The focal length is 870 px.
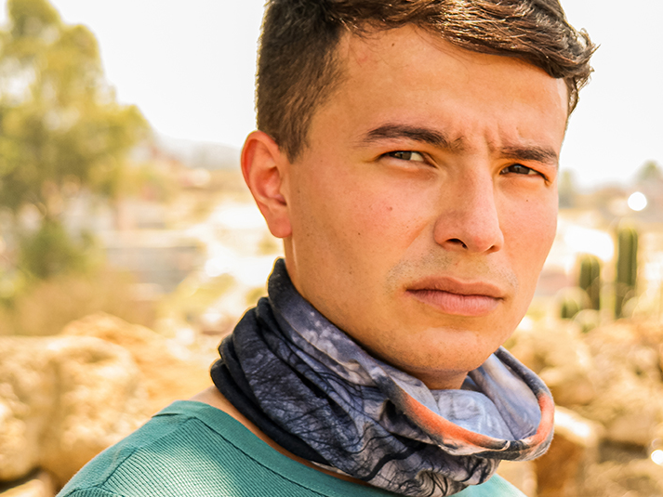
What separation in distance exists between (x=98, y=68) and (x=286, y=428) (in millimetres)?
12177

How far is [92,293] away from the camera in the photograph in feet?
22.0

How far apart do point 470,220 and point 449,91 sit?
155 mm

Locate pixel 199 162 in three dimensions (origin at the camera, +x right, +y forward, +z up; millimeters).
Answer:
(-2215, 14704, 1454)

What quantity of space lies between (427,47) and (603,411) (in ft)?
11.3

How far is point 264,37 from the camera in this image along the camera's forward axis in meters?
1.19

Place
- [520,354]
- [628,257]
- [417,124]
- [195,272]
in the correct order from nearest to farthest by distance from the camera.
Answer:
[417,124]
[520,354]
[628,257]
[195,272]

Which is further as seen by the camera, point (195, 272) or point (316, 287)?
point (195, 272)

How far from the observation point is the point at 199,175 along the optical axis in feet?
51.1

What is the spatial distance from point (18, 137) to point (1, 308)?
4.35m

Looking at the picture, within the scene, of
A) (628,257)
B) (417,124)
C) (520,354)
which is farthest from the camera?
(628,257)

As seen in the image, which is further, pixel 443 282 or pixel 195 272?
pixel 195 272

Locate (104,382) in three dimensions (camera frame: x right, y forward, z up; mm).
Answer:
(-792, 3051, -468)

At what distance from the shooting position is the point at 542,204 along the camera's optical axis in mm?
1105

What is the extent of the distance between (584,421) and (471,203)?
3260 millimetres

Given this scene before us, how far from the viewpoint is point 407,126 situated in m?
1.01

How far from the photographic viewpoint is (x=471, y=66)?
1.04 meters

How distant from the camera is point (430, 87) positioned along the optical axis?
1024mm

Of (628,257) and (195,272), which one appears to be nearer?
(628,257)

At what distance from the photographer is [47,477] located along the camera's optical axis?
304cm

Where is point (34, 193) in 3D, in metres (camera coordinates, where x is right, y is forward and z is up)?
(-4.01, 11.90, 0.74)

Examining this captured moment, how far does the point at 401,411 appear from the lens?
1.03 m

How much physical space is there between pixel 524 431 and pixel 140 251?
11.0 metres
